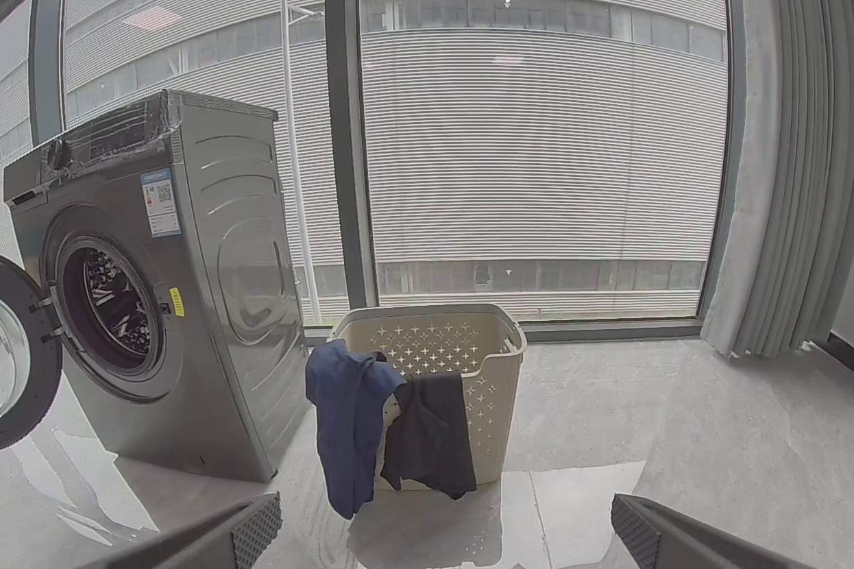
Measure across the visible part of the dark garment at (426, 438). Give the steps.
Actual span ~ 15.2 cm
Opposite edges: (385, 444), (467, 433)
Span in the image = sqrt((467 - 385)**2 + (444 - 433)**2) = 83 px
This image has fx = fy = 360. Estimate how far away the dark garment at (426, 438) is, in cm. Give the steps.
Depth = focal length * actual span / span in the image = 360 * 15.2 / 83 = 65.9 cm
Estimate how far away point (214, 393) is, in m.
0.634
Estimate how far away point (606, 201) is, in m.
1.223
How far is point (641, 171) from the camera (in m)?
1.168
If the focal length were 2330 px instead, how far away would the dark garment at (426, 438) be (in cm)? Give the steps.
Depth = focal length * actual span / span in the image = 2330 * 15.2 / 83 = 426.7 cm
